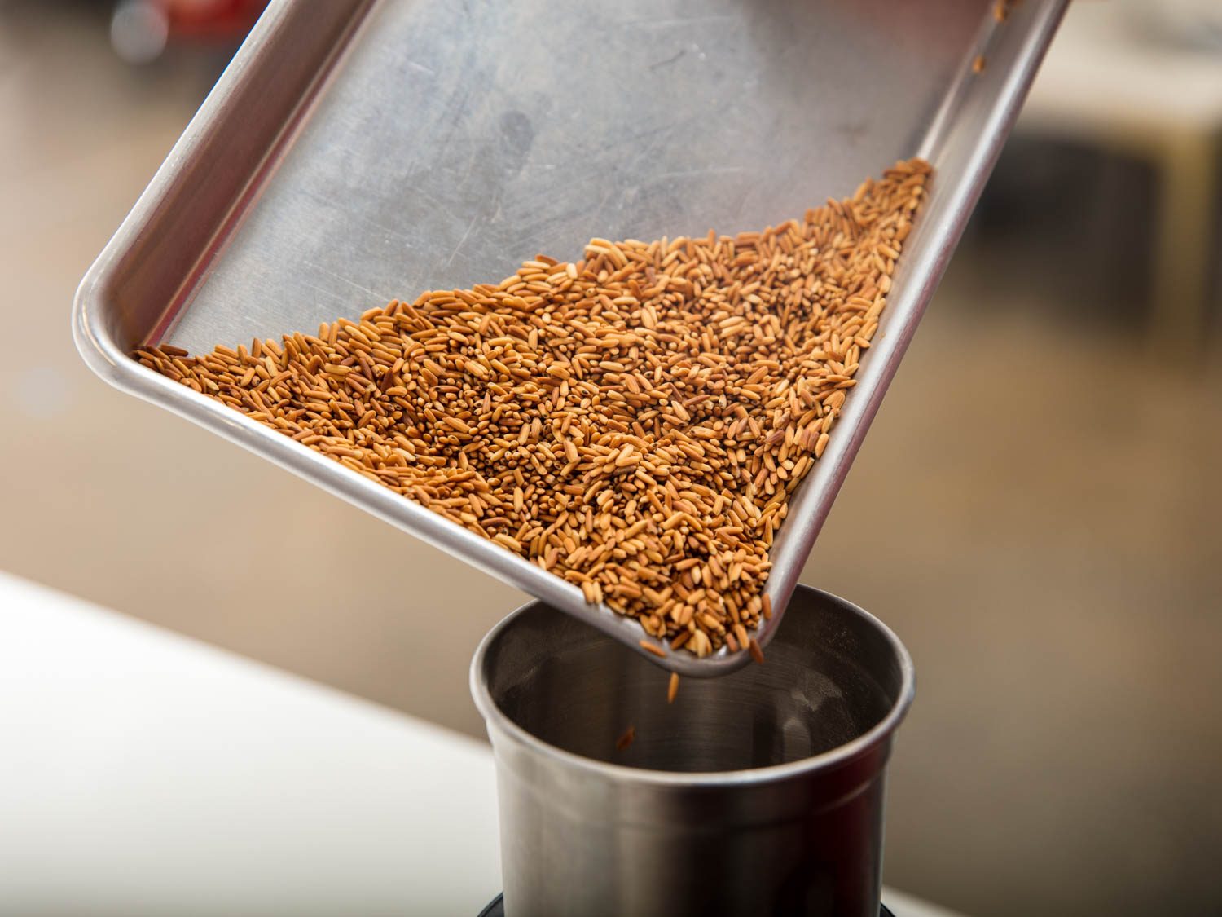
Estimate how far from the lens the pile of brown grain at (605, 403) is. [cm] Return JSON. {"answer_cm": 45.8}
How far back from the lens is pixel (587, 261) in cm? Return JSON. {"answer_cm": 48.7}
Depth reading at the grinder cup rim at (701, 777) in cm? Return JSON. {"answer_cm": 35.8}
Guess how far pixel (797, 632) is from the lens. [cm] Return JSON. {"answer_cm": 43.2}
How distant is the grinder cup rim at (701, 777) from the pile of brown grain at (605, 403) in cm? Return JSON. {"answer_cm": 12.7}
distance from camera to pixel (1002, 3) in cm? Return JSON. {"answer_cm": 54.3}
